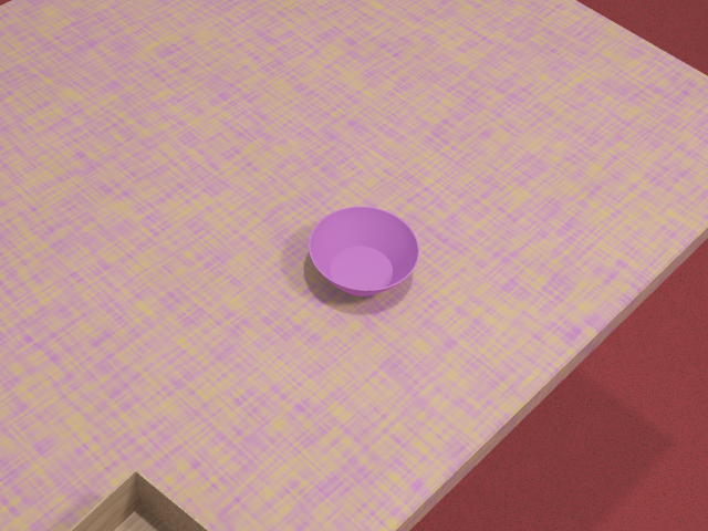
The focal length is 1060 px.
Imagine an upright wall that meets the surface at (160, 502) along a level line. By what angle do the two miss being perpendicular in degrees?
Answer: 90 degrees
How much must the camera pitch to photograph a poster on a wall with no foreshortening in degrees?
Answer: 50 degrees
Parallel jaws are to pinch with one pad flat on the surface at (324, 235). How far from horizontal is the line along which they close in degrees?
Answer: 30 degrees
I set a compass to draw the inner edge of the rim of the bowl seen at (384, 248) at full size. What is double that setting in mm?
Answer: 79 mm
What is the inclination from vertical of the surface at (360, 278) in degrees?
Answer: 90 degrees
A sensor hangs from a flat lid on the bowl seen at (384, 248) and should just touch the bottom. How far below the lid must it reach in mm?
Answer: 27 mm
